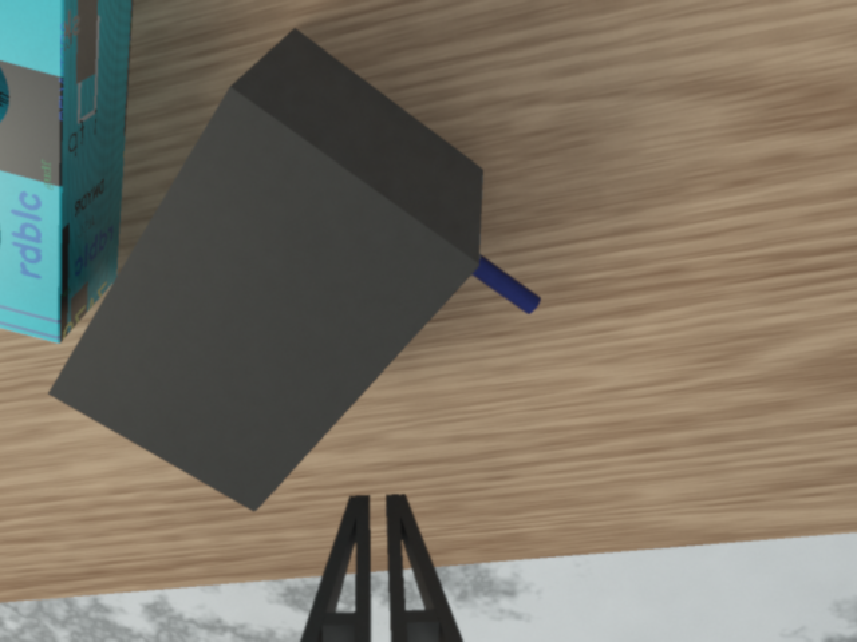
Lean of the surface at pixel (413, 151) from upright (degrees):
0 deg
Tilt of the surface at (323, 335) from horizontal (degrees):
0 deg
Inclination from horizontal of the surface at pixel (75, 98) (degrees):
90 deg
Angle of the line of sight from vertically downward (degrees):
32 deg
